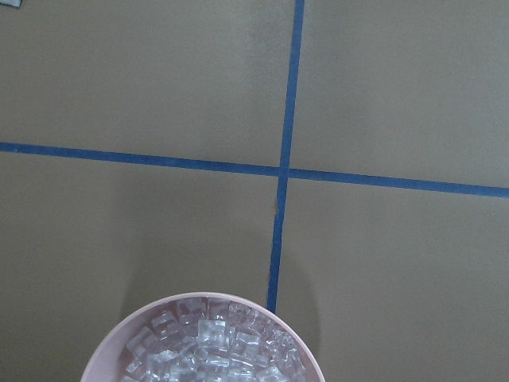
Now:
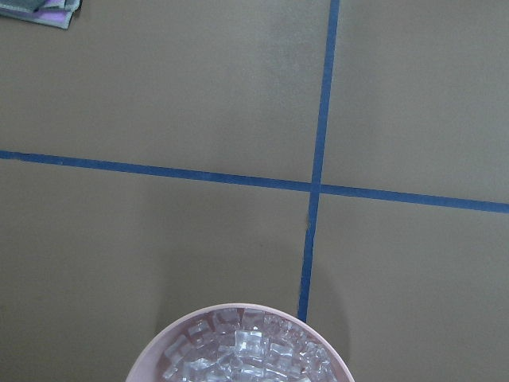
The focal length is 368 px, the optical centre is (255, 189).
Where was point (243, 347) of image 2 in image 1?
[207, 337]
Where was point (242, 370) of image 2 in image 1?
[208, 361]
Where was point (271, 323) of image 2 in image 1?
[237, 312]
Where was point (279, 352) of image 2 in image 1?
[246, 342]
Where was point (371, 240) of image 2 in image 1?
[341, 225]
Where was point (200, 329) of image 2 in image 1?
[164, 321]
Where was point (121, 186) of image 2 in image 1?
[80, 174]
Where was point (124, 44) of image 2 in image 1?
[81, 23]
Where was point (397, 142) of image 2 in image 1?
[366, 124]
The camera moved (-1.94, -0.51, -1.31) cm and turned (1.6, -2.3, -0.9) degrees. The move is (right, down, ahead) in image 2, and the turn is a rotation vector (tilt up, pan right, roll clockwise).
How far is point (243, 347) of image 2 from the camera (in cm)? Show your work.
Match in image 1: (207, 337)
Lens distortion: small
Without the rotation = (207, 337) rotated by (-1.6, 2.3, 0.9) degrees = (219, 348)
Parallax in x = 219 - 243 = -24 px
Pixels from centre = 219 - 255 = -36 px
Depth = (focal length * move right - pixels from centre * move ahead) / parallax = (368 * (-1.94) - (-36) * (-1.31)) / (-24) = (-713.92 - 47.16) / (-24) = -761.08 / (-24) = 31.7 cm
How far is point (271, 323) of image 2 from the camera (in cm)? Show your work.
Match in image 1: (237, 312)
Lens distortion: small
Without the rotation = (237, 312) rotated by (-1.6, 2.3, 0.9) degrees = (250, 323)
Parallax in x = 250 - 271 = -21 px
Pixels from centre = 250 - 255 = -5 px
Depth = (focal length * move right - pixels from centre * move ahead) / parallax = (368 * (-1.94) - (-5) * (-1.31)) / (-21) = (-713.92 - 6.55) / (-21) = -720.47 / (-21) = 34.3 cm
